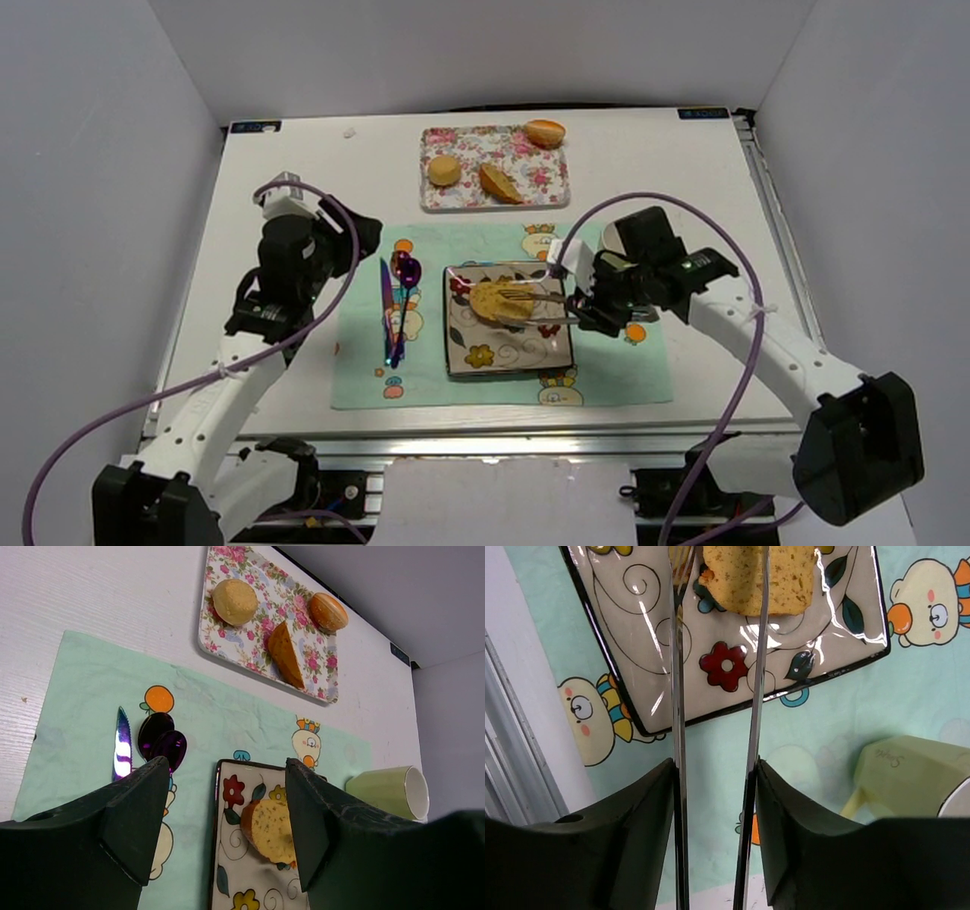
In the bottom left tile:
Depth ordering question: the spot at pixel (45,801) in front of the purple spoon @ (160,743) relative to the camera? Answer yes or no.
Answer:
Yes
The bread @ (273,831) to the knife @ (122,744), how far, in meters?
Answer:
0.208 meters
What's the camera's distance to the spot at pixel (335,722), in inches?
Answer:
It's roughly 21.9 inches from the lens.
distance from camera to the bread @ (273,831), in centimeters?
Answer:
That's 37.2 centimeters.
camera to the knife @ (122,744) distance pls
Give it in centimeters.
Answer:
Its depth is about 31.1 centimeters.
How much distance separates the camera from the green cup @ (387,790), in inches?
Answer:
Close to 18.1 inches.
